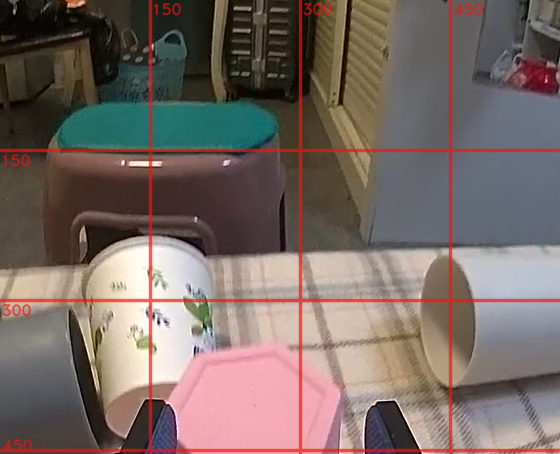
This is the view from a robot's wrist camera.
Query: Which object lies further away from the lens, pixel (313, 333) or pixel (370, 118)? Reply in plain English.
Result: Seen from the camera, of pixel (313, 333) and pixel (370, 118) the further one is pixel (370, 118).
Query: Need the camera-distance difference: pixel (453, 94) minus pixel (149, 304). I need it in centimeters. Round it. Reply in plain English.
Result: Compared with pixel (149, 304), pixel (453, 94) is farther from the lens by 89 cm.
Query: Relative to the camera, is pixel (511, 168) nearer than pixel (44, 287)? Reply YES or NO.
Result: NO
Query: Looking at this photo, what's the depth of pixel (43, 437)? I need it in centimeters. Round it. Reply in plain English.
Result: From the viewpoint of this photo, pixel (43, 437) is 19 cm away.
